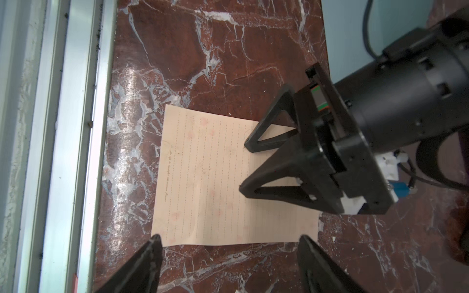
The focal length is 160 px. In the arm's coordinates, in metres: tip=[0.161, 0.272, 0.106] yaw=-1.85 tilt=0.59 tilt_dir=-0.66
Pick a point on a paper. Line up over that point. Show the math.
Paper: pixel (204, 214)
Spot straight below the gripper: (209, 200)
Offset right in the picture ≈ -0.005 m
Offset up in the picture ≈ -0.014 m
Picture right, in the arm's axes = (cos(yaw), sin(yaw)) = (cos(-1.85), sin(-1.85)) = (-0.276, -0.961)
Picture up, in the arm's axes = (-sin(yaw), cos(yaw)) = (0.961, -0.276)
Move = offset right * picture right + offset up * picture up = -0.005 * (-0.276, -0.961) + (-0.014) * (0.961, -0.276) = (-0.012, 0.009) m
New position = tip + move = (0.161, 0.272) + (-0.012, 0.009) = (0.149, 0.281) m
Distance to move = sqrt((-0.012)^2 + 0.009^2) = 0.015 m
Lined up before the move (within 0.02 m)? 0.015 < 0.02, so yes
